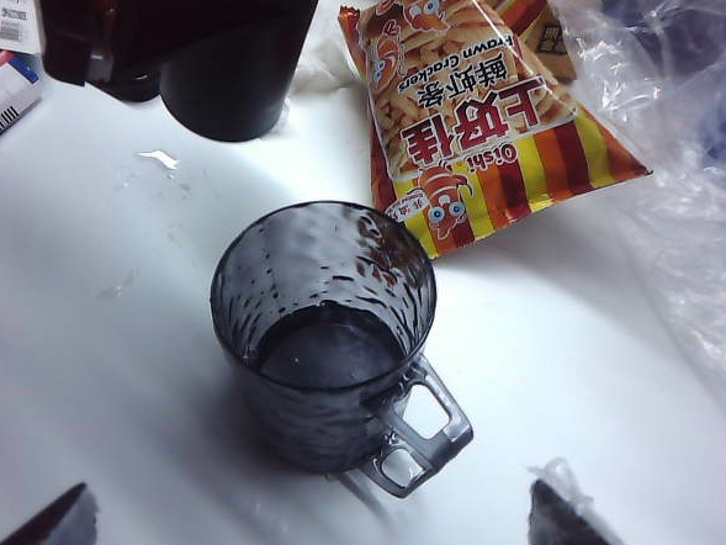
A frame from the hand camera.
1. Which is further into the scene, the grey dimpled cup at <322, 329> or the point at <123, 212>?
the point at <123, 212>
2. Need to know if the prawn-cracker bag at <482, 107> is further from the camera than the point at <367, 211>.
yes
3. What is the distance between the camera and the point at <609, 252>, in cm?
~32.6 cm
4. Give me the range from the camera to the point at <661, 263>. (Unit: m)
~0.319 m
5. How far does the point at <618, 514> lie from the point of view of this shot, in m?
~0.247 m
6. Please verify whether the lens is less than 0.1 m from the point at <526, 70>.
no
